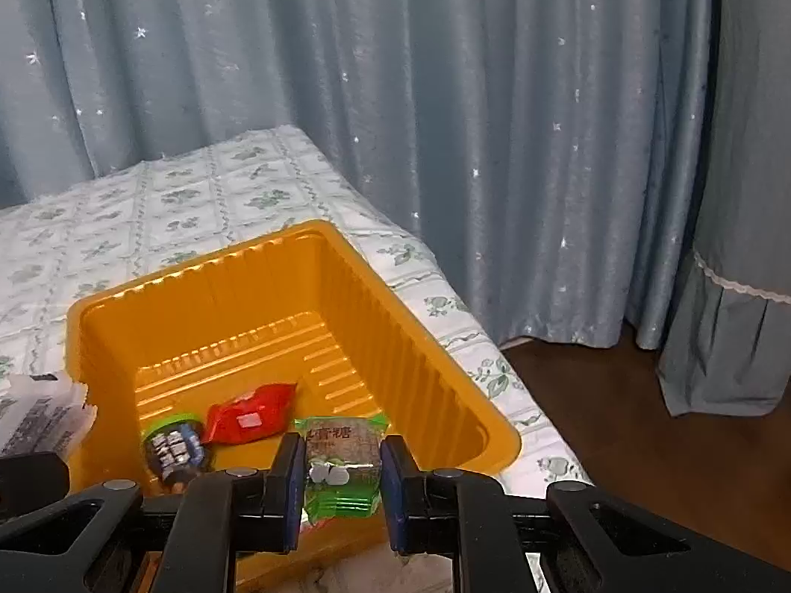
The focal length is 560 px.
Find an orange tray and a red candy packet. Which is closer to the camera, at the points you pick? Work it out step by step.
Orange tray: pixel (291, 305), depth ≈ 45.2 cm
Red candy packet: pixel (258, 416), depth ≈ 33.7 cm
Compare the depths: 33.7 < 45.2
Answer: red candy packet
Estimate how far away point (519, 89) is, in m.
1.020
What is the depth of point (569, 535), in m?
0.074
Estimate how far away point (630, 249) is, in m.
1.243
